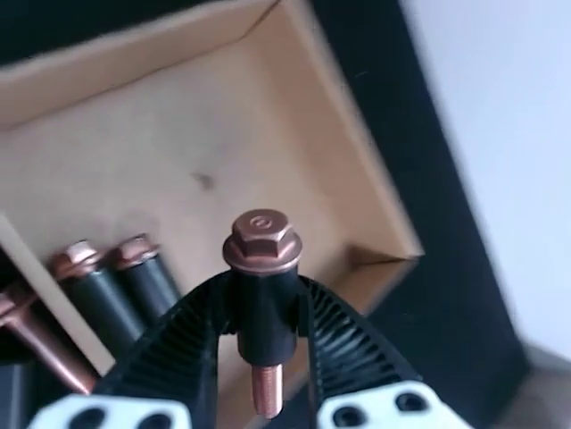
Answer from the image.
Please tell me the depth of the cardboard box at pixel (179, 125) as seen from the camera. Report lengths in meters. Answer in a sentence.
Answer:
Measured from the camera, the cardboard box at pixel (179, 125) is 0.203 m away.
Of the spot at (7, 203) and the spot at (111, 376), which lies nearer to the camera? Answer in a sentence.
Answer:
Comparing the spot at (7, 203) and the spot at (111, 376), the smaller distance from the camera belongs to the spot at (111, 376).
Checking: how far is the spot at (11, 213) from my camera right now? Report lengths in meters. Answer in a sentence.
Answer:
The distance from the camera to the spot at (11, 213) is 0.160 m.
